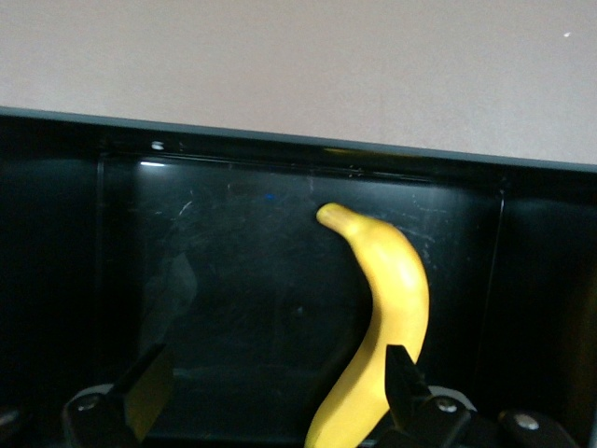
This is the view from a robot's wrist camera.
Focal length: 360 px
Give me the difference in range between point (x=526, y=361) and point (x=41, y=238), the first being farther. 43 millimetres
Compute the depth of point (x=574, y=55) in camera coordinates. 265 millimetres
Give me the depth of point (x=242, y=158). 252 millimetres
What's the camera's distance to point (x=469, y=308)? 284 millimetres
